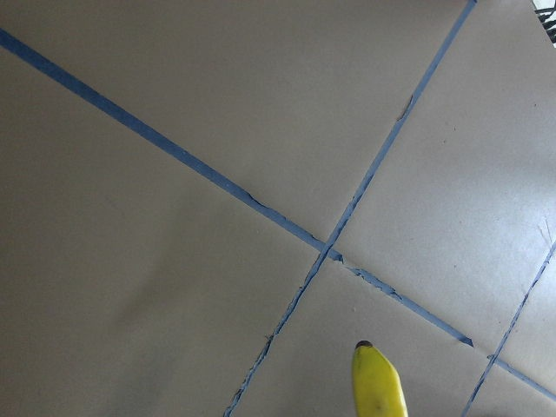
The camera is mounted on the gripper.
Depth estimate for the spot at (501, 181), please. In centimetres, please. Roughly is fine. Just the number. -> 55
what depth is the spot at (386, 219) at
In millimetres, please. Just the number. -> 466
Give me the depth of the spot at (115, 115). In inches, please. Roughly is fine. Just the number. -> 12
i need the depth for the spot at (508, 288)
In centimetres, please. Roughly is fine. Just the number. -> 61
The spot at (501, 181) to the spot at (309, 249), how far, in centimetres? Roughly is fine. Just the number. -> 31
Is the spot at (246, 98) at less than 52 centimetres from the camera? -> yes
